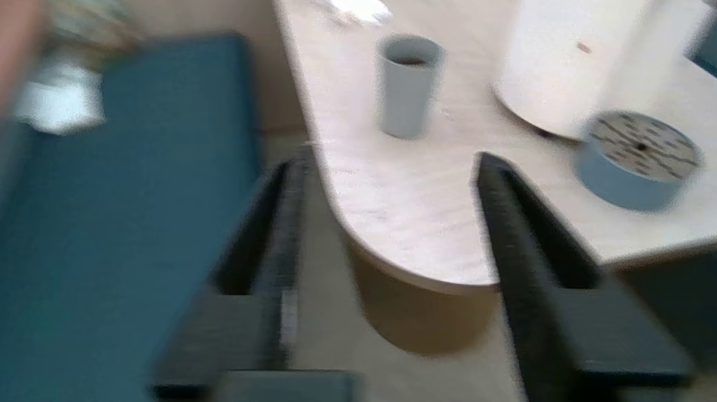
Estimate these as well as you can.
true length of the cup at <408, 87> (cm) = 13
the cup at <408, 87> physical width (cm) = 7
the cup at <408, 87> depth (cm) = 54
